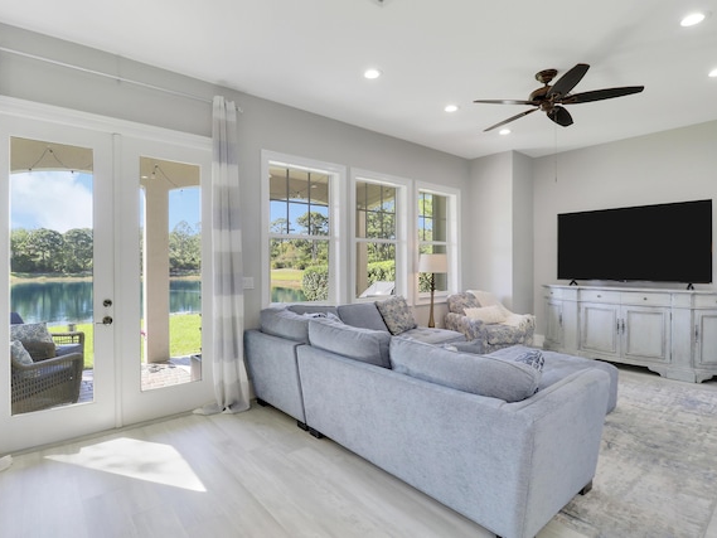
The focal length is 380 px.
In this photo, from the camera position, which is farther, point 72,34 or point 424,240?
point 424,240

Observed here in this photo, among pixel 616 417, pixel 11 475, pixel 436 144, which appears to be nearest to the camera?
pixel 11 475

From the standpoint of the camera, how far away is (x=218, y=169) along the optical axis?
3.32 metres

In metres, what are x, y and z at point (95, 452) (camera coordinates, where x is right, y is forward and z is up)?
(-1.81, 2.56, -1.26)

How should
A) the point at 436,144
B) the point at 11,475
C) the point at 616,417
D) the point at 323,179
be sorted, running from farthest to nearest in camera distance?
1. the point at 436,144
2. the point at 323,179
3. the point at 616,417
4. the point at 11,475

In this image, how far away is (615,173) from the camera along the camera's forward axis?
5.31 meters

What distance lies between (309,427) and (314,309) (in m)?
1.28

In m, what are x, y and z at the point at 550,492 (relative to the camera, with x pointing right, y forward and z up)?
(0.87, 1.78, -1.02)

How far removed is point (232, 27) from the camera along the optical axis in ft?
8.64

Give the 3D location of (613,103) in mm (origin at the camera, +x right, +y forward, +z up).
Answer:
(2608, 4026, 1696)

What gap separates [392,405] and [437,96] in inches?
120

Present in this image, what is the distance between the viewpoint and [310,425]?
285 cm

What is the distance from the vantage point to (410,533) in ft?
6.06

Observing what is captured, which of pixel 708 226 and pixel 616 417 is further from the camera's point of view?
pixel 708 226

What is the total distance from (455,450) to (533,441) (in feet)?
1.29

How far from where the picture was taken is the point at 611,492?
2.23 metres

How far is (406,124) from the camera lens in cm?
458

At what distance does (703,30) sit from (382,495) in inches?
149

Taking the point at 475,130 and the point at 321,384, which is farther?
the point at 475,130

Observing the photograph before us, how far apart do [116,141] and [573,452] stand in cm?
365

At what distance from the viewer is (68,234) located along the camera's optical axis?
2.77 meters

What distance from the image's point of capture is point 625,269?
16.7 feet

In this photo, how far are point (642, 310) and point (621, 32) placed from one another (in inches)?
129
